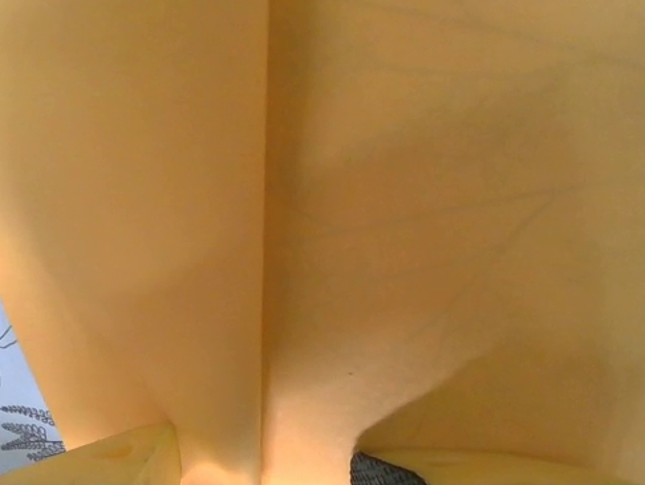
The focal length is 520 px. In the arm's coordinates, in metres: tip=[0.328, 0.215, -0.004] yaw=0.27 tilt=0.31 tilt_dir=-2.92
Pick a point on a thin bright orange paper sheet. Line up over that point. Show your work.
Thin bright orange paper sheet: pixel (369, 193)
Going straight down, the gripper lands at: (290, 444)
Offset right in the picture: about 0.013 m
Offset up in the picture: about 0.049 m
Picture right, in the arm's axes = (cos(yaw), sin(yaw)) = (cos(0.27), sin(0.27)) = (0.964, 0.267)
Picture up, in the arm's axes = (-sin(yaw), cos(yaw)) = (-0.267, 0.964)
Move = offset right * picture right + offset up * picture up = 0.013 * (0.964, 0.267) + 0.049 * (-0.267, 0.964) = (-0.001, 0.051) m
New position = tip + move = (0.328, 0.215) + (-0.001, 0.051) = (0.327, 0.266) m
Length of the move = sqrt((-0.001)^2 + 0.051^2) = 0.051 m
Lined up before the move (within 0.02 m)? 0.051 >= 0.02, so no
